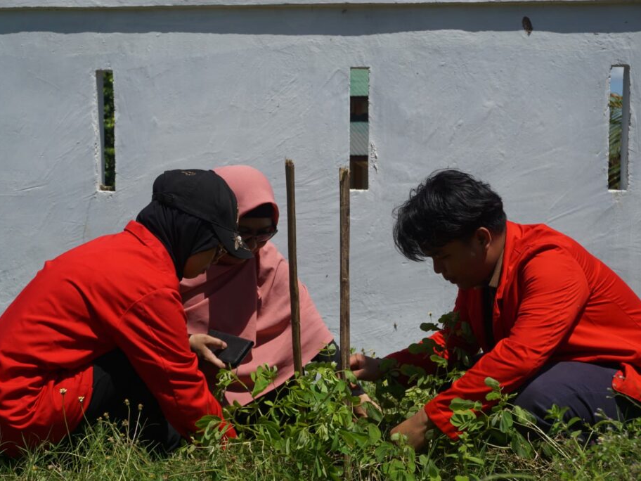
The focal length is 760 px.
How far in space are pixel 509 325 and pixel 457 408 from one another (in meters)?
0.47

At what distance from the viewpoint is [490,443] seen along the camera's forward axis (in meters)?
2.59

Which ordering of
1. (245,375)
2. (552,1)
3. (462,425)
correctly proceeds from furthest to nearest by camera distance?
(552,1)
(245,375)
(462,425)

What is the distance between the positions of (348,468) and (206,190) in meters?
1.07

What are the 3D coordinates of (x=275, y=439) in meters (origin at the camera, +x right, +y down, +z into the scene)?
(-0.14, 0.65, 2.47)

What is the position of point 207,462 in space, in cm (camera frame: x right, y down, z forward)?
(-38, 74, 254)

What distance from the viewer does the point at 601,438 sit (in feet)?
7.68

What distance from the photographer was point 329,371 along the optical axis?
254cm

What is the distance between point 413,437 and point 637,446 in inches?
27.3

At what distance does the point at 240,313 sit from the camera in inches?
128

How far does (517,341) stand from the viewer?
250 centimetres

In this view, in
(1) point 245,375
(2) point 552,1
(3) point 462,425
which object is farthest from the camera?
(2) point 552,1

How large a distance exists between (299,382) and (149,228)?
769mm

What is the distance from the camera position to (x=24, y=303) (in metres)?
2.50

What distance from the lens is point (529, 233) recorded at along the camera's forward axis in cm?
280

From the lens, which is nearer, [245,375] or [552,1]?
[245,375]

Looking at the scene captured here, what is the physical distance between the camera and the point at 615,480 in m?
2.32

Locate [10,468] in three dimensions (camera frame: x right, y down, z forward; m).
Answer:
(-1.04, 0.76, 2.53)

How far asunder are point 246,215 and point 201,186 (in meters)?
0.49

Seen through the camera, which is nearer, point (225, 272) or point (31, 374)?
point (31, 374)

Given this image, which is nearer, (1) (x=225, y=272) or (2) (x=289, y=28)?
(1) (x=225, y=272)

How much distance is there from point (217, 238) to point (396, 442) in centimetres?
94

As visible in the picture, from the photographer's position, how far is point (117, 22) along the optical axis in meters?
4.26
